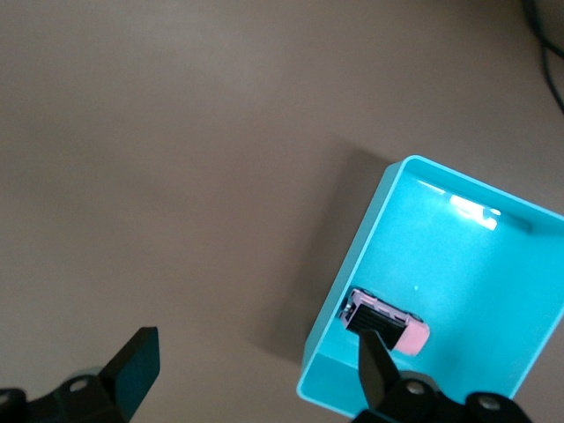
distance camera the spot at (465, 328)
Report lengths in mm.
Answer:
489mm
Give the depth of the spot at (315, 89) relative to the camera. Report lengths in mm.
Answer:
458mm
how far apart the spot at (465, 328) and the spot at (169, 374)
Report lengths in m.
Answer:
0.452m
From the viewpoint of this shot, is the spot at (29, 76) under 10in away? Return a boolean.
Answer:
false
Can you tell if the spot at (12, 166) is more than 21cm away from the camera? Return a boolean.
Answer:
true
